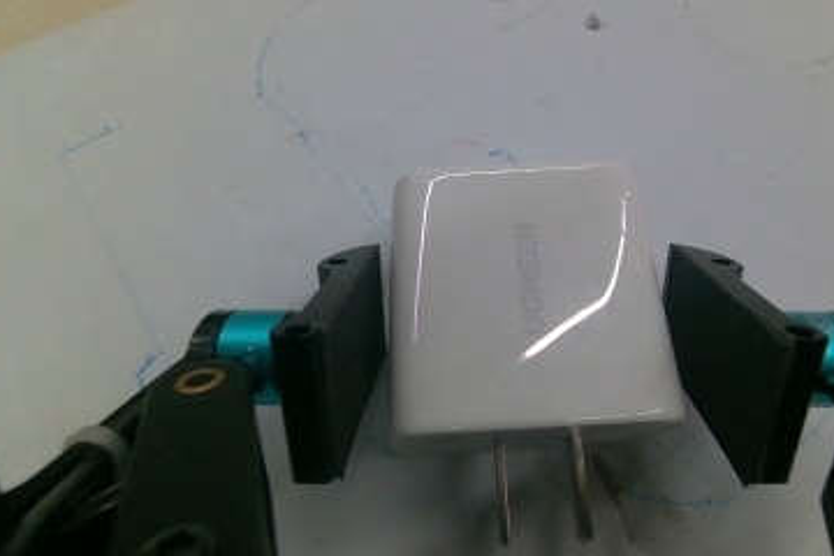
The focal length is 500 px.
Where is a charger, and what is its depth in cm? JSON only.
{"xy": [531, 353], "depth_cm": 7.4}
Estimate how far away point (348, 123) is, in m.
0.134
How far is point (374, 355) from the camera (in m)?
0.090
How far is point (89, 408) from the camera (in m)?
0.101
